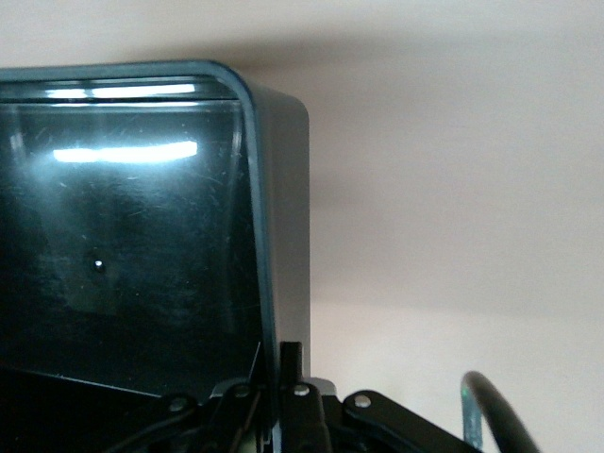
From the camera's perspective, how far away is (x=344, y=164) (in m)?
0.321

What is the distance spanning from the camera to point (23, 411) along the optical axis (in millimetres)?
277

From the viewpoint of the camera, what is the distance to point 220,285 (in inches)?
9.59

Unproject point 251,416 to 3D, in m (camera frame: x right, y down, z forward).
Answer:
(-0.015, 0.055, 0.105)

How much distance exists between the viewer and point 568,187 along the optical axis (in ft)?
0.984

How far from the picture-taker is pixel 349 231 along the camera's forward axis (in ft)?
1.167

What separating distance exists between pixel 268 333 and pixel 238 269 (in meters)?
0.111

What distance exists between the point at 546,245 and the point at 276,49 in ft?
0.957

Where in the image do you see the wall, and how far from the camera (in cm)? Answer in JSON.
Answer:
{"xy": [396, 226], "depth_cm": 34.5}

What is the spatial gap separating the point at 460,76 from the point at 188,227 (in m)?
0.225

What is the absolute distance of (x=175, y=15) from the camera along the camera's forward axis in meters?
0.280

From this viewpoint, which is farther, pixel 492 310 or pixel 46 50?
pixel 492 310

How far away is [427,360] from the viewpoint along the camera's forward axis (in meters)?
0.430

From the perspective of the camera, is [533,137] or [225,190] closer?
[225,190]

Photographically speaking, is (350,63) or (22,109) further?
(350,63)

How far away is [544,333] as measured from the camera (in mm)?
382

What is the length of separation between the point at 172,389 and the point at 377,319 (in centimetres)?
22.8

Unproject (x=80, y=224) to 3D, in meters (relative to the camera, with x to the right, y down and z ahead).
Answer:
(-0.156, -0.003, 0.253)
